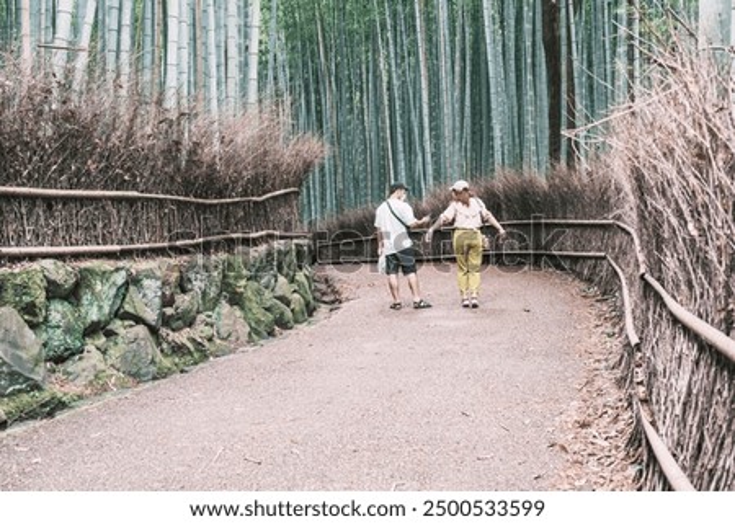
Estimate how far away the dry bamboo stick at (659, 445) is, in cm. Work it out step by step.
Edge pixels: (635, 404), (690, 491)
True span ≈ 30.4 cm
Apparent span = sqrt((690 - 635)^2 + (491 - 404)^2) = 103 px
Focal length ≈ 850 px
Distance = focal length * true span / apparent span = 850 * 30.4 / 103 = 250.9 cm
